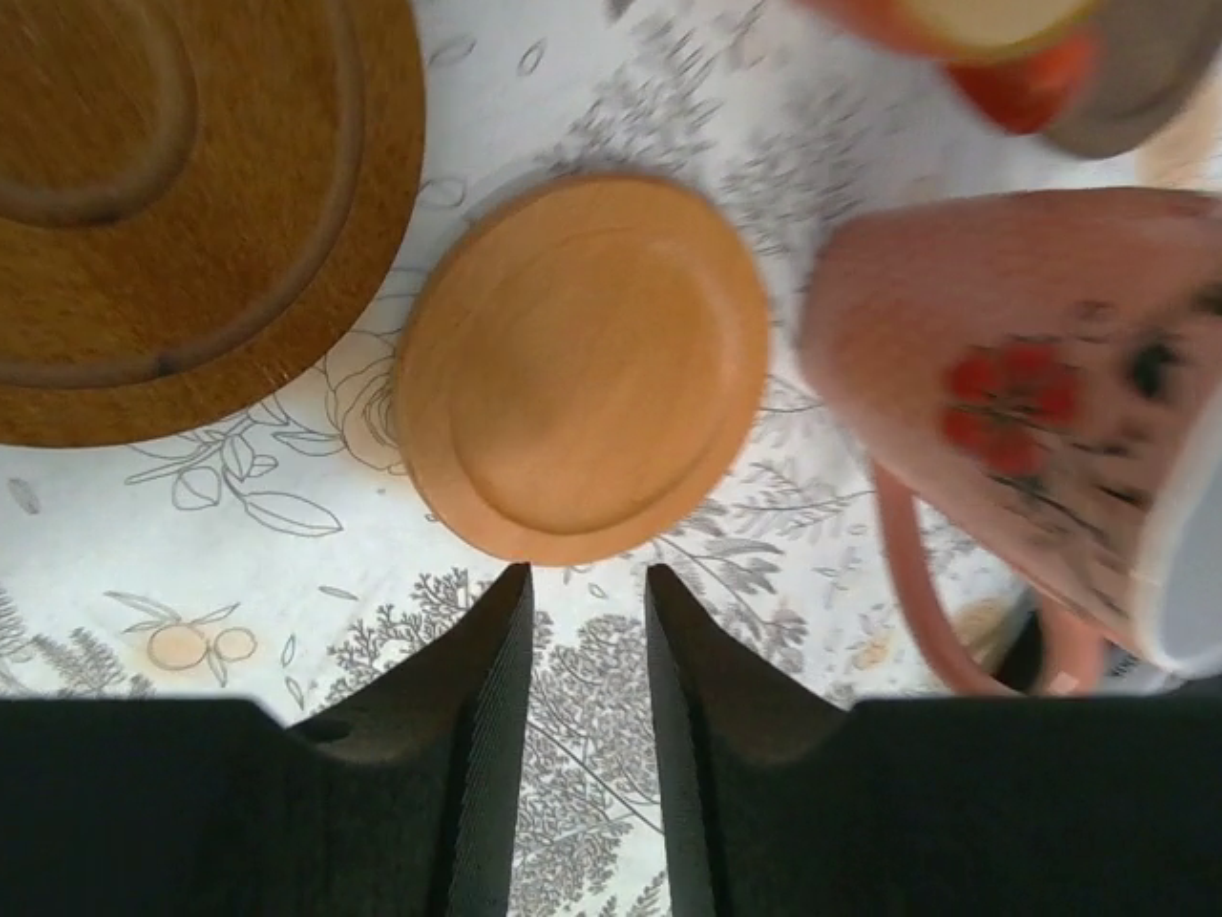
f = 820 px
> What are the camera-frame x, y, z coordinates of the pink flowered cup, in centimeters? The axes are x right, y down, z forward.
[7.2, -1.7, 13.6]
